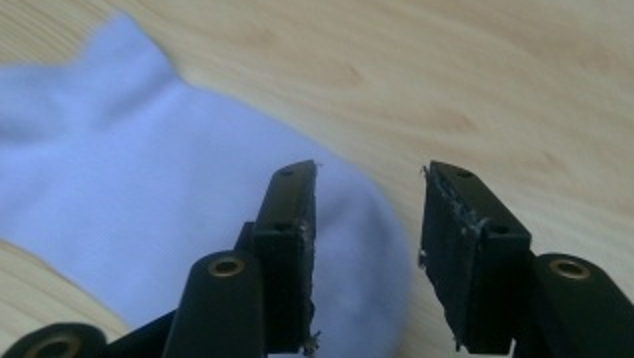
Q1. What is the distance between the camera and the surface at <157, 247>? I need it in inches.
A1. Maybe 6 inches.

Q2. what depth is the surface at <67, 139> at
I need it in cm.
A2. 16 centimeters or so.

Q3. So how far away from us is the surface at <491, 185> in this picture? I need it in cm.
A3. About 16 centimeters.

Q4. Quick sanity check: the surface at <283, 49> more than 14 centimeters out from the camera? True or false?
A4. true

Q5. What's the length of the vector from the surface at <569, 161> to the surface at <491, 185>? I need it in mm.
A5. Around 34 millimeters, point to point.

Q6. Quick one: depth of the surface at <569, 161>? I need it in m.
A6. Around 0.16 meters.

